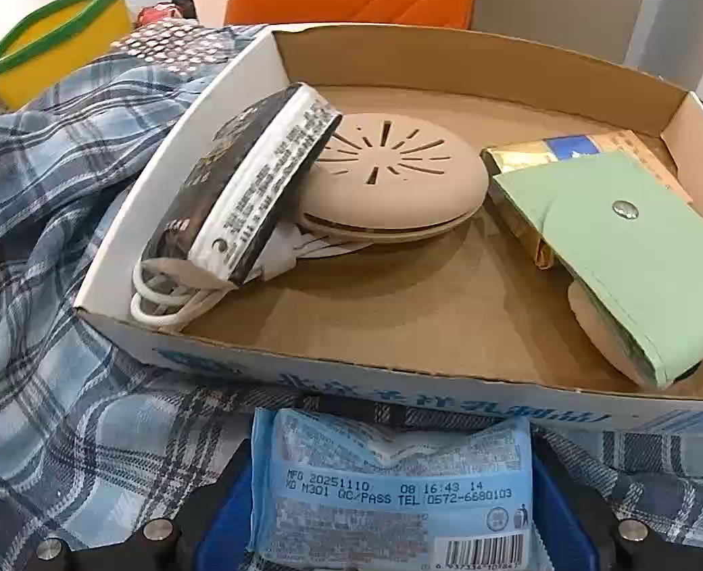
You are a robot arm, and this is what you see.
Of the gold packet at pixel (521, 159) and the open cardboard box at pixel (531, 403), the camera is closer to the open cardboard box.
Of the green pouch at pixel (633, 247) and the beige round case at pixel (396, 173), the camera is closer to the green pouch.
Of the spot at pixel (186, 365) and the light blue tissue pack at pixel (396, 504), the camera is closer to the light blue tissue pack at pixel (396, 504).
Of the spot at pixel (511, 530) and the spot at pixel (149, 365), the camera is closer to the spot at pixel (511, 530).
